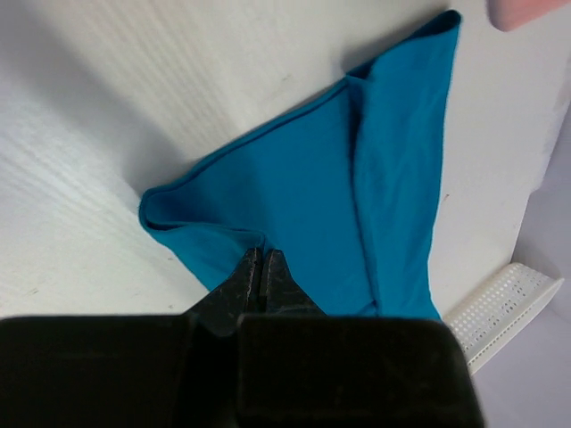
**Question:** Checking: how far is the surface at (433, 277) from my camera right now (millimetres)?
**Answer:** around 531 millimetres

**Question:** Checking: how far is the surface at (157, 319) from my camera right now (millimetres)?
**Answer:** around 34 millimetres

**Question:** Checking: how far is the surface at (177, 64) from my camera right now (millimetres)?
**Answer:** around 161 millimetres

